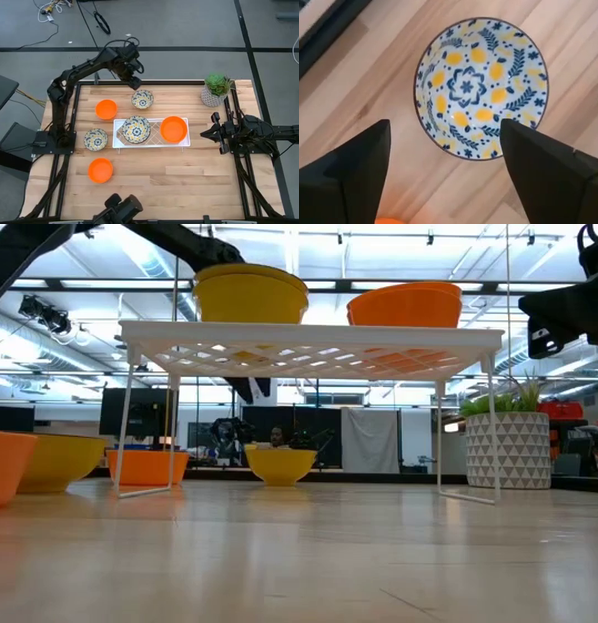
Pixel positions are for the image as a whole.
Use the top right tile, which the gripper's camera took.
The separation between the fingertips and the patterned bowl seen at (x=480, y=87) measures 15.5 cm.
